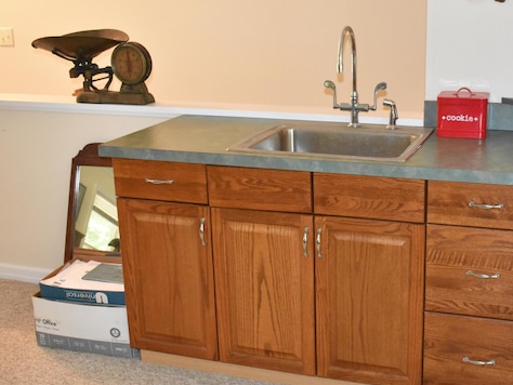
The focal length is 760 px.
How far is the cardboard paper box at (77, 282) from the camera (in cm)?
288.1
